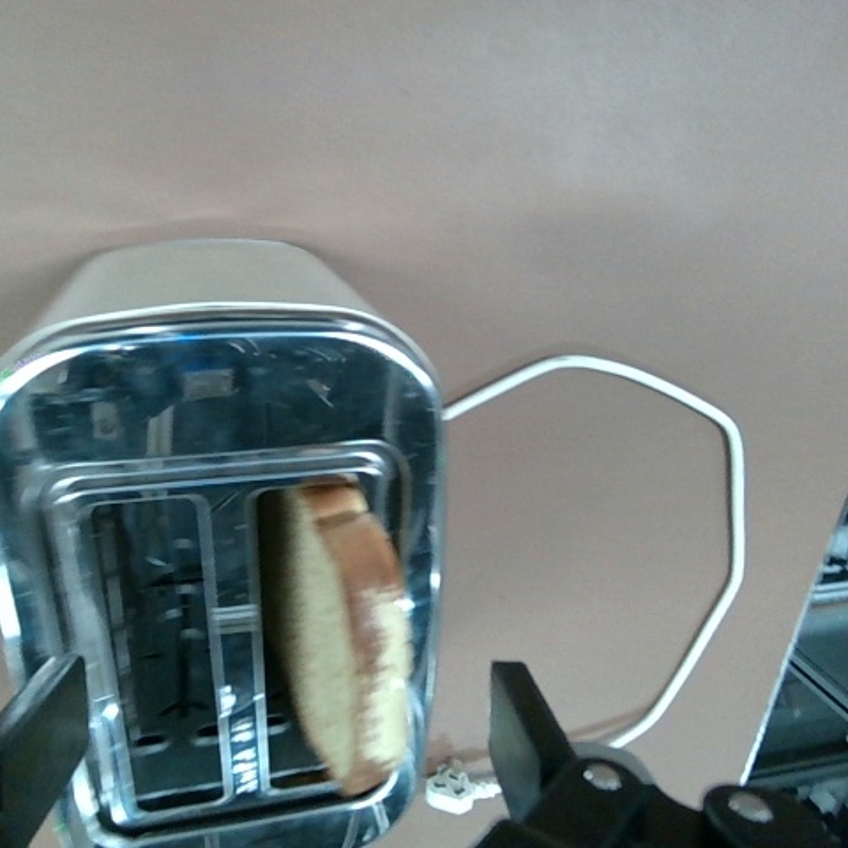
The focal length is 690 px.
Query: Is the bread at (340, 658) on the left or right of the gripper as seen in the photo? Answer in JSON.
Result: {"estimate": "right"}
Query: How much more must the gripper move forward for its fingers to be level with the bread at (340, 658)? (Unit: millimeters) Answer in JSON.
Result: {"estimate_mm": 46}
